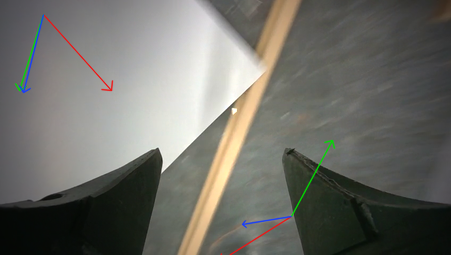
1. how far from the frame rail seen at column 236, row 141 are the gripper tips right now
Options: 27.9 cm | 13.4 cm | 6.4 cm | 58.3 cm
13.4 cm
